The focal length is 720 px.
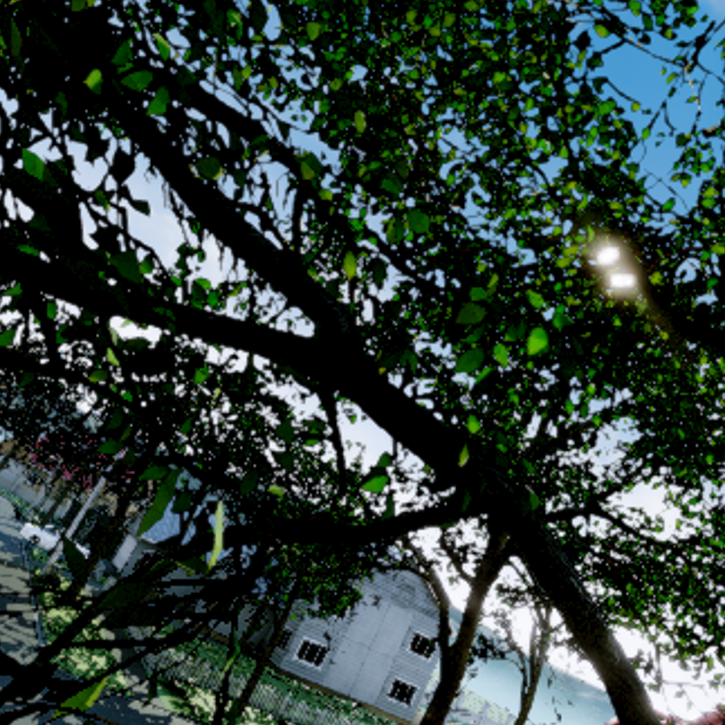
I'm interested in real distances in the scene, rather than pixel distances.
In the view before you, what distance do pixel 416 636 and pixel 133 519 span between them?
941 inches

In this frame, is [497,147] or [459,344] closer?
[497,147]

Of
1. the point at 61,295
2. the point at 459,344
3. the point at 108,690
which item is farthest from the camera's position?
the point at 108,690

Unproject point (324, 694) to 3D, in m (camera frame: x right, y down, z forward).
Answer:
(-2.05, 19.91, 42.71)

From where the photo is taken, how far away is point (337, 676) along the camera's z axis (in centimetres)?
4319

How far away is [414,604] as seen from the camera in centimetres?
4569

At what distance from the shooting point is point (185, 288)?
352 inches

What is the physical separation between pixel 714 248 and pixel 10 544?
4814 cm

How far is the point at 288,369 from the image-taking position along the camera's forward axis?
2117 millimetres

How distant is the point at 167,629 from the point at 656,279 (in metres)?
37.7

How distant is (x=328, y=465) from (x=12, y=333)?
23.0 metres

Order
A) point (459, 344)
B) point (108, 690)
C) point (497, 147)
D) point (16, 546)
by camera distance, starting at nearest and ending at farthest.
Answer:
point (497, 147) → point (459, 344) → point (108, 690) → point (16, 546)

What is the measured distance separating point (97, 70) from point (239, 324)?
4.15 feet

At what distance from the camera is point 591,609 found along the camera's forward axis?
441 cm

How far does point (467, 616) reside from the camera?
19.9m

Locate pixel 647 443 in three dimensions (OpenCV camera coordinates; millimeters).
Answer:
(4033, 1150, 9662)

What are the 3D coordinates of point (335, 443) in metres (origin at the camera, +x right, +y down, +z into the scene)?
(-0.07, 0.27, 2.34)

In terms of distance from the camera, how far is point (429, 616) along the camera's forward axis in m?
46.1

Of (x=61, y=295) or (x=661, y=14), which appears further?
(x=661, y=14)

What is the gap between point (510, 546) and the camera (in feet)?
59.8

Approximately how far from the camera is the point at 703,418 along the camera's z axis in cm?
1017

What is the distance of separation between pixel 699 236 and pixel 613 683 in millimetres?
4845

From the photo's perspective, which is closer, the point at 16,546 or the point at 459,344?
the point at 459,344
